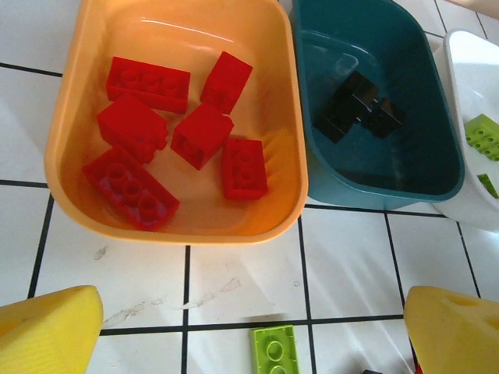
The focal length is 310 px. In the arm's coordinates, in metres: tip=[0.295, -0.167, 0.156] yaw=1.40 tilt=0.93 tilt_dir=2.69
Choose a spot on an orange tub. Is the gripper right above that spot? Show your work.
Orange tub: at (175, 226)
Going straight down, the gripper lands at: (180, 314)
Error right in the picture ≈ -0.010 m
Error up in the picture ≈ 0.063 m
Picture right, in the arm's axes = (cos(yaw), sin(yaw)) = (cos(1.40), sin(1.40)) = (0.170, 0.985)
Picture up, in the arm's axes = (-sin(yaw), cos(yaw)) = (-0.985, 0.170)
Move = error right * picture right + error up * picture up = -0.010 * (0.170, 0.985) + 0.063 * (-0.985, 0.170) = (-0.064, 0.001) m
Goal = tip + move = (0.295, -0.167) + (-0.064, 0.001) = (0.231, -0.166) m
Length of the move = sqrt((-0.064)^2 + 0.001^2) = 0.064 m
Lined up (within 0.02 m)? 0.064 >= 0.02, so no
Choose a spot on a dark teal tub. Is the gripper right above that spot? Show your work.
Dark teal tub: at (374, 191)
Going straight down, the gripper lands at: (180, 314)
Error right in the picture ≈ 0.127 m
Error up in the picture ≈ 0.087 m
Picture right, in the arm's axes = (cos(yaw), sin(yaw)) = (cos(1.40), sin(1.40)) = (0.170, 0.985)
Picture up, in the arm's axes = (-sin(yaw), cos(yaw)) = (-0.985, 0.170)
Move = error right * picture right + error up * picture up = 0.127 * (0.170, 0.985) + 0.087 * (-0.985, 0.170) = (-0.064, 0.140) m
Goal = tip + move = (0.295, -0.167) + (-0.064, 0.140) = (0.231, -0.027) m
Length of the move = sqrt((-0.064)^2 + 0.140^2) = 0.154 m
Lined up (within 0.02 m)? 0.154 >= 0.02, so no
